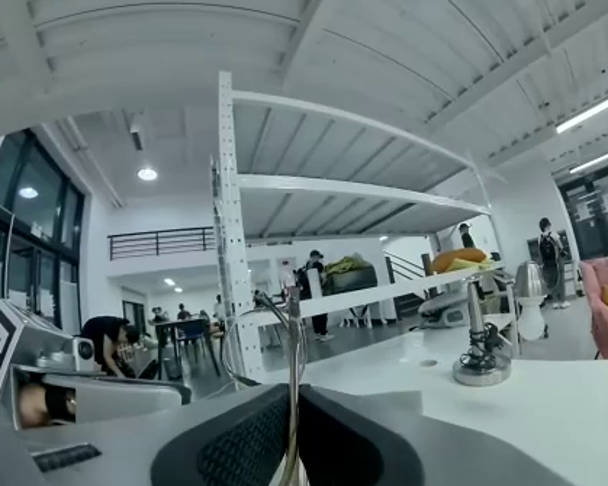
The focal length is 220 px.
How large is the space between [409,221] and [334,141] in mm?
726

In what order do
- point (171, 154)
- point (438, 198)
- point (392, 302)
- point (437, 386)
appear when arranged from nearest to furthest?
point (437, 386)
point (438, 198)
point (392, 302)
point (171, 154)

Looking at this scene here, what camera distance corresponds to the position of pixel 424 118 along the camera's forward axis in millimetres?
2375

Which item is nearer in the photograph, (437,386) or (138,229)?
(437,386)

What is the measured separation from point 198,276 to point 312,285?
222.44 inches

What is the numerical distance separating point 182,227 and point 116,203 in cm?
221.5

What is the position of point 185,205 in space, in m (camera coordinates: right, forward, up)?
(-3.552, 6.117, 1.201)

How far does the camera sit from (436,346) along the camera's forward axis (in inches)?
40.88

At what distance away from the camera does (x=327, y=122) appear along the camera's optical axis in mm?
1019

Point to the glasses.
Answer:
(295, 404)

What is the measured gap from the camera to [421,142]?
4.054 feet

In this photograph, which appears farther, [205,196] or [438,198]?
[205,196]

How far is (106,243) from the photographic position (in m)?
4.928

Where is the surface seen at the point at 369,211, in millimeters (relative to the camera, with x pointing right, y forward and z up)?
(352, 1167, 176)

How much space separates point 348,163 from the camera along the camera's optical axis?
1.396 m

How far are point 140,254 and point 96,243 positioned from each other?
1.260 metres

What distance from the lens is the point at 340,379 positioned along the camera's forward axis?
0.846 meters

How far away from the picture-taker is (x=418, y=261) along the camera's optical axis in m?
4.711
